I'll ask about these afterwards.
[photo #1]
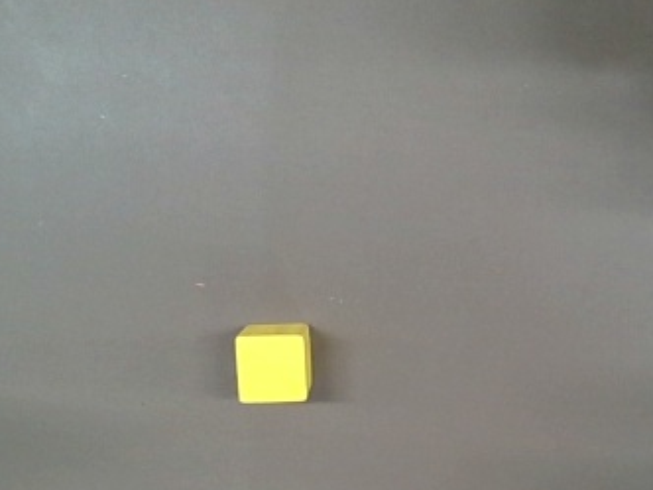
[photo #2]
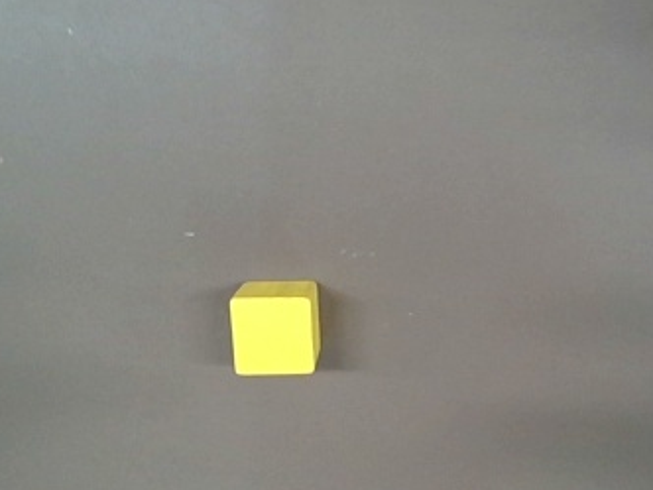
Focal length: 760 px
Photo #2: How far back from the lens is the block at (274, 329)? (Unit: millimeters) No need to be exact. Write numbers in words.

four hundred sixty millimetres

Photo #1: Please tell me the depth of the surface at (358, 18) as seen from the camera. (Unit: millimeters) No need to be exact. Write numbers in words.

five hundred seventy-one millimetres

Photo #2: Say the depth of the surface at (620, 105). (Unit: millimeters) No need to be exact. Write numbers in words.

four hundred sixty-eight millimetres

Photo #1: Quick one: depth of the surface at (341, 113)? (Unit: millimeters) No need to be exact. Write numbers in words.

five hundred seventy-seven millimetres

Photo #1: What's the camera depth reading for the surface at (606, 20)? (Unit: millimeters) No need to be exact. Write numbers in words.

five hundred fifty-two millimetres

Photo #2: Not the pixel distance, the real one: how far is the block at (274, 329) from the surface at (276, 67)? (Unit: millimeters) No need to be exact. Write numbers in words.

one hundred sixty-three millimetres

